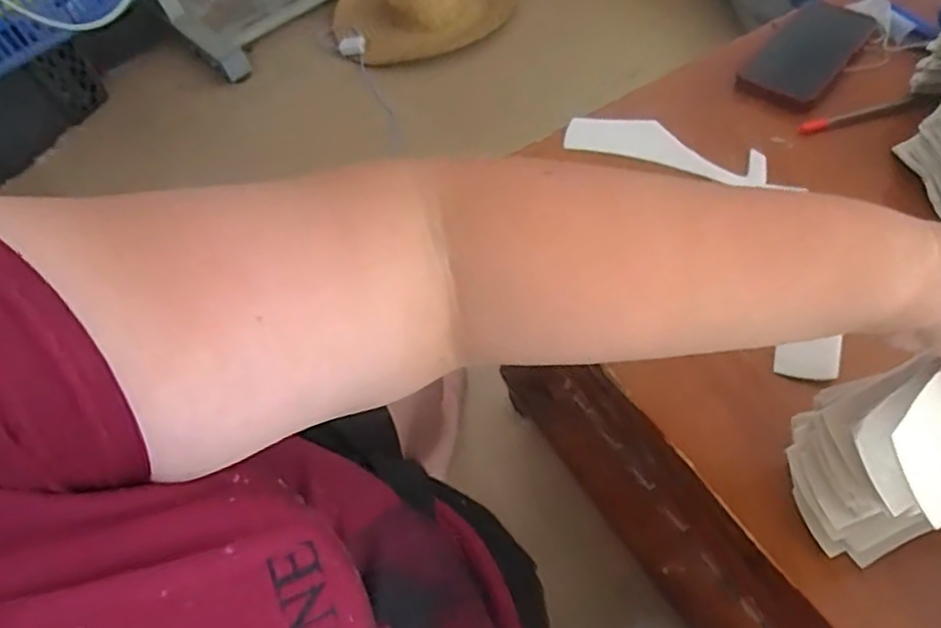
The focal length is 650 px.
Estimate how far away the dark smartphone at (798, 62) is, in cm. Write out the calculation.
Opposite edges: (845, 7), (765, 100)
True span parallel to the image plane: about 12.1 cm
Span in the image = sqrt((845 - 765)^2 + (100 - 7)^2) = 123 px
Depth = focal length * true span / span in the image = 650 * 12.1 / 123 = 63.9 cm
